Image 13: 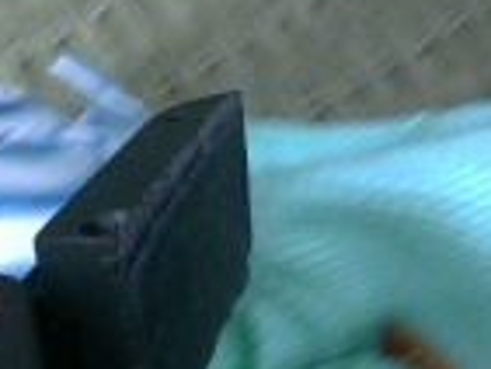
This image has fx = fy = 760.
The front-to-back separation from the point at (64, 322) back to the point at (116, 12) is 11.7 cm.
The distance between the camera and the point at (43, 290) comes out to 7.4 cm.
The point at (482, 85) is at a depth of 16.2 cm.
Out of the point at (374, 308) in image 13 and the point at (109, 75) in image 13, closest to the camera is the point at (374, 308) in image 13.
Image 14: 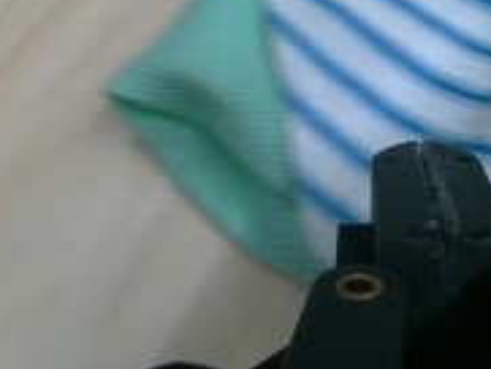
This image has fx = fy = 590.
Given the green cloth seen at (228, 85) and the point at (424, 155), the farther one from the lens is the green cloth seen at (228, 85).
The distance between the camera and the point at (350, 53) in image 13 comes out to 17.2 cm.
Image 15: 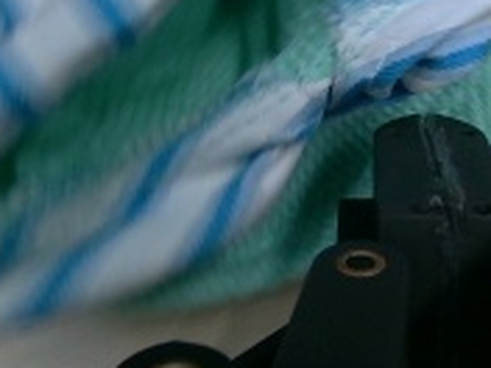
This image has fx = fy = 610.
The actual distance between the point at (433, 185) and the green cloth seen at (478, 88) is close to 2.5 cm.
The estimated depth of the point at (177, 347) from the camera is 6.6 cm.
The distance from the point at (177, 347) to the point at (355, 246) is 2.3 cm.
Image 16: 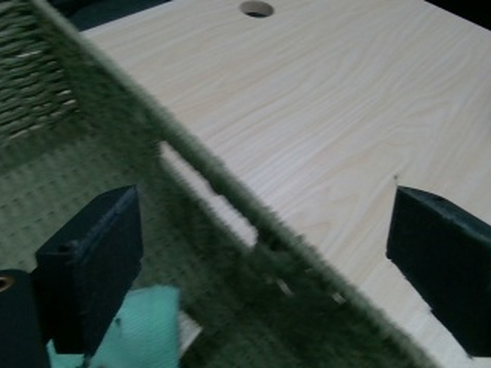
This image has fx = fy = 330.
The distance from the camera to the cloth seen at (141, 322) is 17.5 cm.
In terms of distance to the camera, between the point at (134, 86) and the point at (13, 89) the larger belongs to the point at (13, 89).
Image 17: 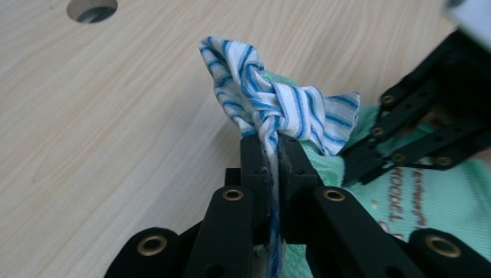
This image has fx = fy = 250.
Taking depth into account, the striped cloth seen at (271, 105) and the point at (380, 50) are 22.1 cm apart.
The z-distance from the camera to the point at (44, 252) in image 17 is 16.0 cm.
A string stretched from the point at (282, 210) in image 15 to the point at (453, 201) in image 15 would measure 2.8 cm.
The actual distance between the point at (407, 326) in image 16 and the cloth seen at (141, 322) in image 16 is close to 18.1 cm.
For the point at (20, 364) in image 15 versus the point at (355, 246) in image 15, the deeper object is the point at (20, 364) in image 15.
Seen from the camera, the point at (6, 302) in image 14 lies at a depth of 16.3 cm.
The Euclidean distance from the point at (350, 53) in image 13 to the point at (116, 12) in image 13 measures 5.8 cm.
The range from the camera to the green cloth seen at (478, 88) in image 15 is 9.5 cm.
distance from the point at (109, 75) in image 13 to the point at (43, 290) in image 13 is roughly 12.1 cm
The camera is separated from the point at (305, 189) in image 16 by 29.4 cm.
